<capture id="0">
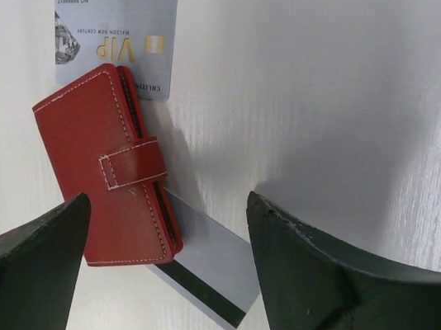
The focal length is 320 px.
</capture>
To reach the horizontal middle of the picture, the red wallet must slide right.
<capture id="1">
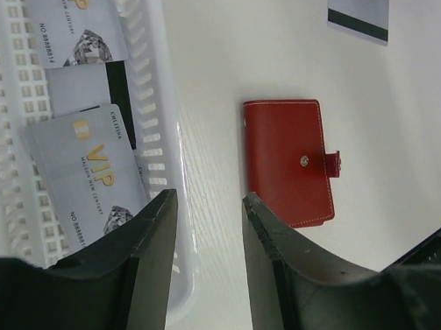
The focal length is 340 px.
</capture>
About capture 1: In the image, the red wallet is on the right.
